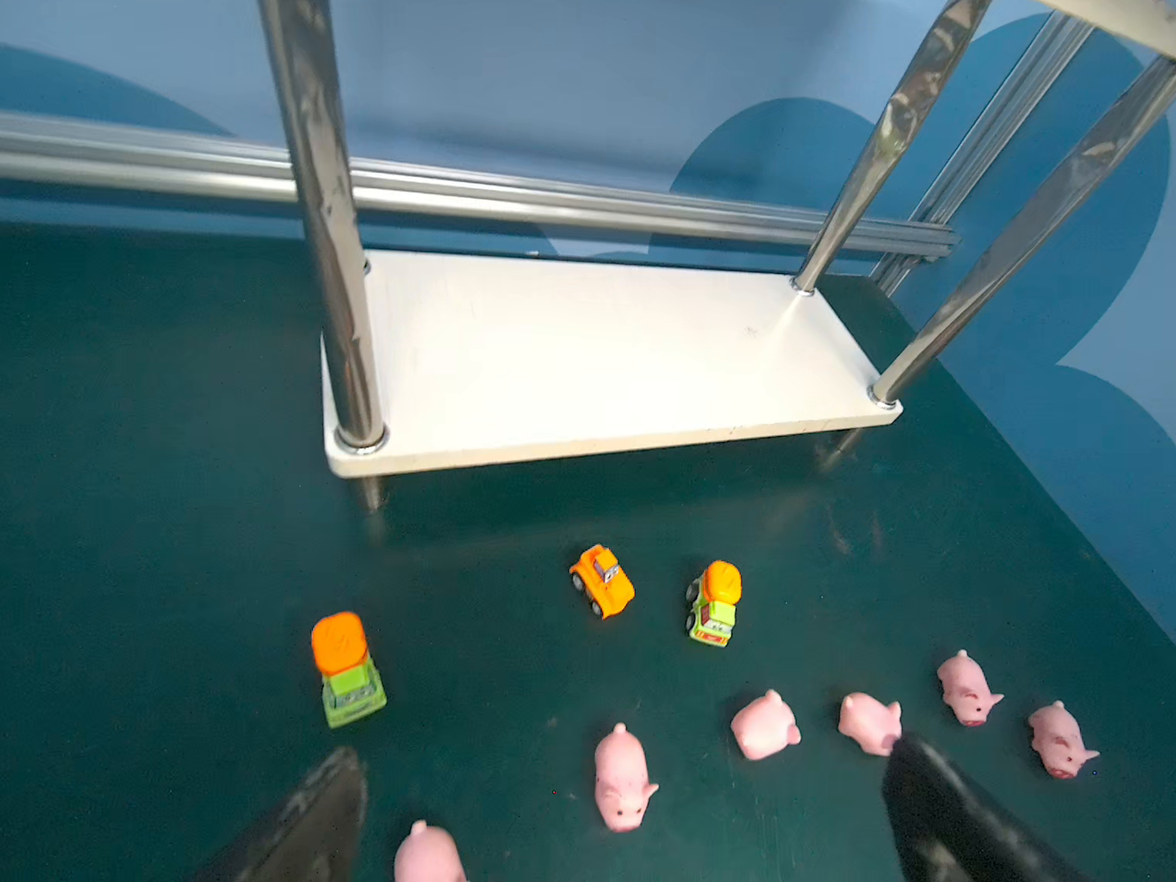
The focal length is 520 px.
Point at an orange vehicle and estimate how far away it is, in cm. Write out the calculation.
Location: (597, 574)
Edge pixels: (583, 553), (620, 612)
Apparent size = sqrt((620 - 583)^2 + (612 - 553)^2) = 70 px
Real size: about 4.6 cm
Distance = focal length * real size / apparent size = 520 * 4.6 / 70 = 34.2 cm
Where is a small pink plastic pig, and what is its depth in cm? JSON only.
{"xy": [1061, 751], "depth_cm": 39.4}
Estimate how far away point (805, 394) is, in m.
0.470
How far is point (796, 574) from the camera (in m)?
0.439
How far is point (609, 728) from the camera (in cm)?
33.0
